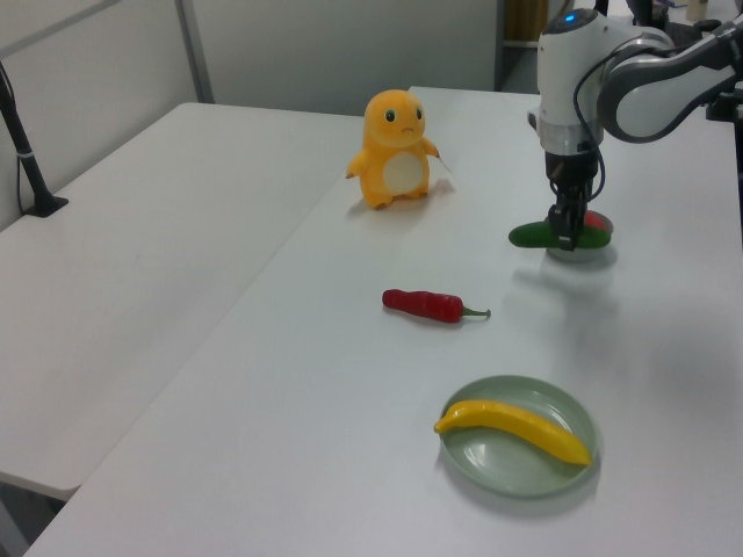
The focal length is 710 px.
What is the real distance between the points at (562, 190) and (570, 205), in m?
0.03
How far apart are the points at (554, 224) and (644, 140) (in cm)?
21.1
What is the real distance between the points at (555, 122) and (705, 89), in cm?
20.0
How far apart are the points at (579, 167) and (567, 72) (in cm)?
15.0
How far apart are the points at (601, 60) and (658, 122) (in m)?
0.13
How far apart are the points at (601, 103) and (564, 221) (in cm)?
21.5
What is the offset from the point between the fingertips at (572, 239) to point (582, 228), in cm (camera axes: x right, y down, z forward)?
1.6, -1.9, 0.4
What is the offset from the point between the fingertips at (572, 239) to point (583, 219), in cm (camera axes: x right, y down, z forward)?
1.5, -3.1, -0.7
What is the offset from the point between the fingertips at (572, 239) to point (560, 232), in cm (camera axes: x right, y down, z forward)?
-3.7, -0.7, -6.3
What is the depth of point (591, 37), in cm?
89.3
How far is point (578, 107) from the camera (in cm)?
94.7
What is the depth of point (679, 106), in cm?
83.1
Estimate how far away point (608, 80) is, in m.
0.86
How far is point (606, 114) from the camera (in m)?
0.87
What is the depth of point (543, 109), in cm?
97.8
